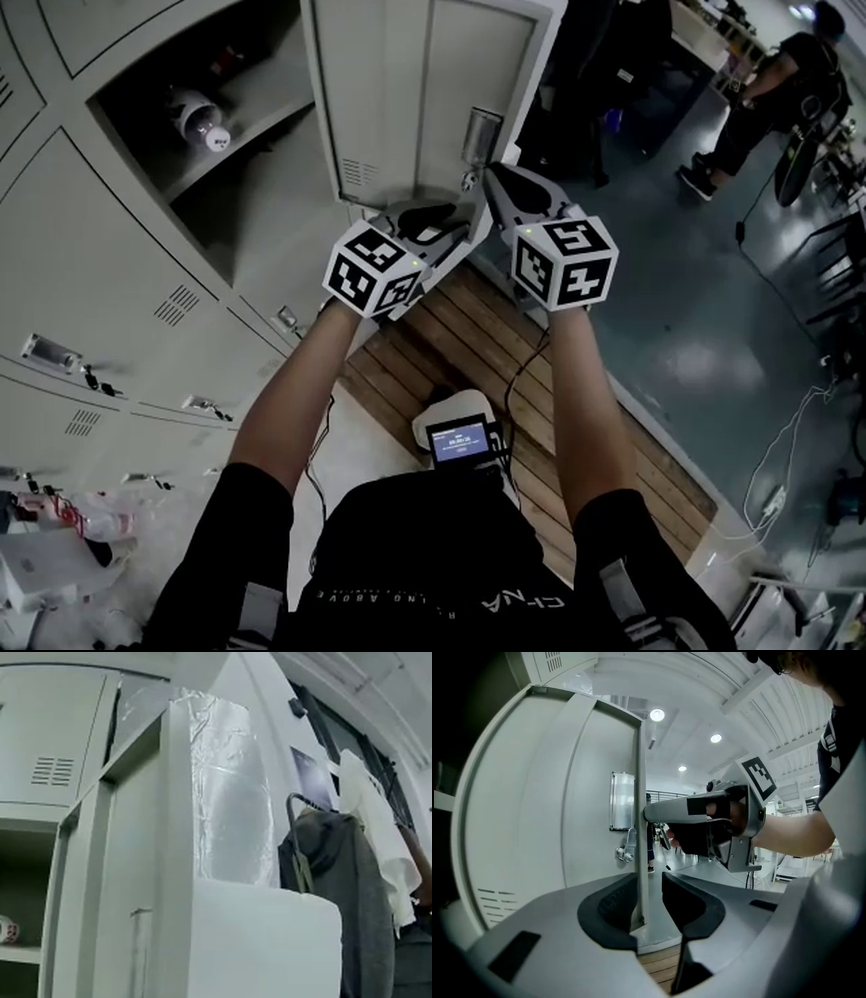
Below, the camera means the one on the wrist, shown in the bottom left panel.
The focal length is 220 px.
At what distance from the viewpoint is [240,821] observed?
577 millimetres

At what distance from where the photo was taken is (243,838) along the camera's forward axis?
1.827 feet

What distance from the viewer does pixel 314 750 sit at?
1940 millimetres

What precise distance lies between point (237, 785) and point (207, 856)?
9.11 inches

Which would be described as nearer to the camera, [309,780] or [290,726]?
[309,780]

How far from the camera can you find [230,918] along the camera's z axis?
317 mm

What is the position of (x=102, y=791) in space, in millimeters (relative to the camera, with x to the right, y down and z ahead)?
(-112, -40, 220)

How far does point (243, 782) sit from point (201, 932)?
1.470ft

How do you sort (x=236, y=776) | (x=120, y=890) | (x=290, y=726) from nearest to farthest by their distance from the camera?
(x=120, y=890) → (x=236, y=776) → (x=290, y=726)

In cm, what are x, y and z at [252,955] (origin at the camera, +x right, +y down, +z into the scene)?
(6.6, 18.8, 31.3)

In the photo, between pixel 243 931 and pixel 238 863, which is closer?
pixel 243 931

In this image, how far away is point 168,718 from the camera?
6.93 inches

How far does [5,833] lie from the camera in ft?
0.946

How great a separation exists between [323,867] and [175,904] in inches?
34.76

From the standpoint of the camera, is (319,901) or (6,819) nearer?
(6,819)

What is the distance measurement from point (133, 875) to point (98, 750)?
0.350 meters

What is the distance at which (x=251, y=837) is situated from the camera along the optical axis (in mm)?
571

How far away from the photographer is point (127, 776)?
21.6 cm

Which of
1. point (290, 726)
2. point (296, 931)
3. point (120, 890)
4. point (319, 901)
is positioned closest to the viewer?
point (120, 890)

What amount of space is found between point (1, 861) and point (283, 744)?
1773 mm

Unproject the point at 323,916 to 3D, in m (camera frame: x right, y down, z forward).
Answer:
(0.219, 0.160, 0.430)

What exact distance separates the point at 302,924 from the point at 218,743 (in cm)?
50.8

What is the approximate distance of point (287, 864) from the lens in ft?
3.176
